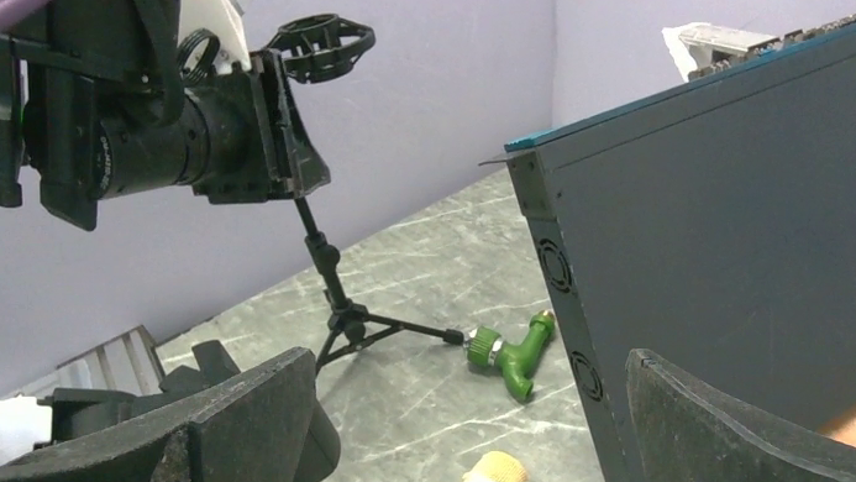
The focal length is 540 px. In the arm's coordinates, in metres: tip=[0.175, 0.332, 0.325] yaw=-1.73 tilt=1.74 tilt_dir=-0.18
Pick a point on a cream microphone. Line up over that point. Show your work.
Cream microphone: at (495, 480)
Spot straight below the gripper: below the picture
Gap right in the picture ≈ -0.022 m
Gap up in the picture ≈ 0.122 m
Picture right, in the arm's axes = (cos(yaw), sin(yaw)) = (cos(-1.73), sin(-1.73)) = (-0.159, -0.987)
Picture up, in the arm's axes = (-sin(yaw), cos(yaw)) = (0.987, -0.159)
Move = gap right * picture right + gap up * picture up = -0.022 * (-0.159, -0.987) + 0.122 * (0.987, -0.159) = (0.124, 0.002) m
New position = tip + move = (0.175, 0.332) + (0.124, 0.002) = (0.299, 0.334) m
Distance to move = sqrt(0.124^2 + 0.002^2) = 0.124 m
Lined up already (within 0.02 m)? 0.124 >= 0.02, so no
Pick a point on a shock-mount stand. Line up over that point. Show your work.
Shock-mount stand: at (350, 314)
Spot straight below the gripper: below the picture
Gap right in the picture ≈ -0.167 m
Gap up in the picture ≈ 0.303 m
Picture right, in the arm's axes = (cos(yaw), sin(yaw)) = (cos(-1.73), sin(-1.73)) = (-0.159, -0.987)
Picture up, in the arm's axes = (-sin(yaw), cos(yaw)) = (0.987, -0.159)
Move = gap right * picture right + gap up * picture up = -0.167 * (-0.159, -0.987) + 0.303 * (0.987, -0.159) = (0.326, 0.117) m
New position = tip + move = (0.175, 0.332) + (0.326, 0.117) = (0.501, 0.449) m
Distance to move = sqrt(0.326^2 + 0.117^2) = 0.346 m
Lined up already (within 0.02 m)? 0.346 >= 0.02, so no
